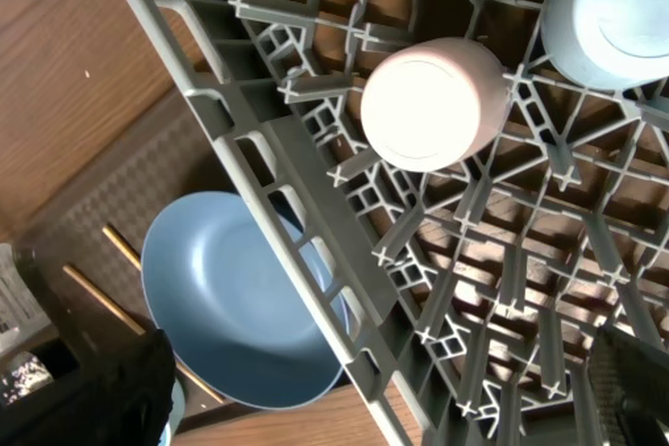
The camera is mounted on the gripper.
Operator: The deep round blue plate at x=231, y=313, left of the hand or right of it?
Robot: Left
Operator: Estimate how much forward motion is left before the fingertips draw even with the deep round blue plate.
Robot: 26.6cm
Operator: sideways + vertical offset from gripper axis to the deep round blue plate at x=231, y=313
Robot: Left 14.0cm, then down 19.9cm
